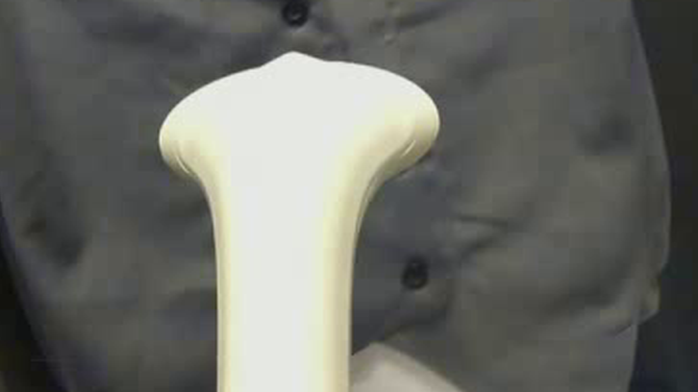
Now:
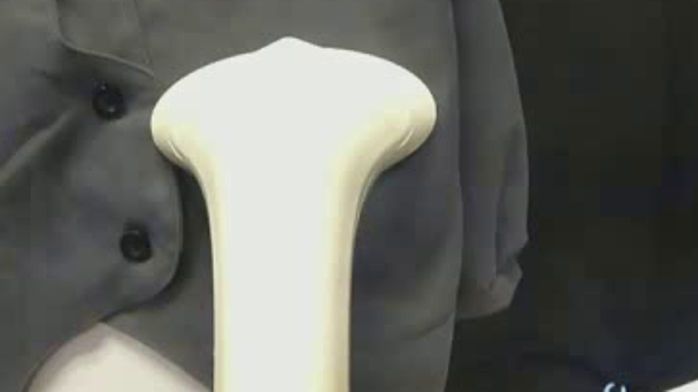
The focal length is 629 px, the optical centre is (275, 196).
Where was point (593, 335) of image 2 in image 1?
[671, 361]
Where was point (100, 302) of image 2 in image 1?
[377, 322]
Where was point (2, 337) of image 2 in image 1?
hidden
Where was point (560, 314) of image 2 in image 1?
[648, 338]
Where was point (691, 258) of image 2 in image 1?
out of view
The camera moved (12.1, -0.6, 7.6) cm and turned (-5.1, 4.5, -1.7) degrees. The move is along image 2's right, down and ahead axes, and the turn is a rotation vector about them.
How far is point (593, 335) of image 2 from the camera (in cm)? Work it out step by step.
Match in image 1: (671, 361)
Lens distortion: too large to triangulate
Depth by eye ≈ 117.2 cm
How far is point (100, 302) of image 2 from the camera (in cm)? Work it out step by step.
Match in image 1: (377, 322)
Lens distortion: too large to triangulate
Depth by eye ≈ 31.3 cm
